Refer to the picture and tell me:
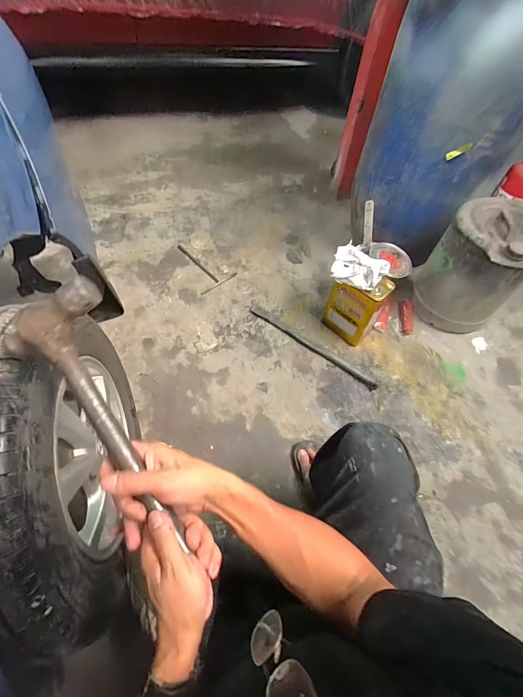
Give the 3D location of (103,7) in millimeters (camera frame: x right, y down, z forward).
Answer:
(-763, -1650, 1544)

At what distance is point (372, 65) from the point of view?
3.770 ft

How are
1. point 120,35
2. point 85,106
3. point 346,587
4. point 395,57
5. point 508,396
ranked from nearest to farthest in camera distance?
1. point 346,587
2. point 395,57
3. point 508,396
4. point 120,35
5. point 85,106

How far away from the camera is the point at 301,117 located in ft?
7.09

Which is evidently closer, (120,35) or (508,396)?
(508,396)

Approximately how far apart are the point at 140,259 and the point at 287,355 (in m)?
0.83

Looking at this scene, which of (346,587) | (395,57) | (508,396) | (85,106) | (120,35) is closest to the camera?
(346,587)

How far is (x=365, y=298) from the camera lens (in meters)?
1.05

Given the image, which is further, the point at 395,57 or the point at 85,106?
the point at 85,106

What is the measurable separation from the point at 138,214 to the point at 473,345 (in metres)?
1.69

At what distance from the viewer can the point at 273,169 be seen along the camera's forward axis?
6.327ft

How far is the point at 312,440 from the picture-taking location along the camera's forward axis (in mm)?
1013

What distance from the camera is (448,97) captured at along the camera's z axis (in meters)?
0.84

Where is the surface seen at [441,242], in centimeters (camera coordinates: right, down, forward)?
(63.4, -37.1, 112.3)

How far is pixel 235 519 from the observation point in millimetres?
381

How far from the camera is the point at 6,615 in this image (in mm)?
363

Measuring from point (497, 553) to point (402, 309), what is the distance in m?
0.85

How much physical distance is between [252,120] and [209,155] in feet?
1.57

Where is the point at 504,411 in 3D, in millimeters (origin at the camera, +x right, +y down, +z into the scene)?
(806, 209, 1062)

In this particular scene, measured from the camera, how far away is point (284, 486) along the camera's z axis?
0.91 meters

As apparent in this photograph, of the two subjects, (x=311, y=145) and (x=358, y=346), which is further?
(x=311, y=145)

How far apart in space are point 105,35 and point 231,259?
1420mm

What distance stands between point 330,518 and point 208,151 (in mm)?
2240
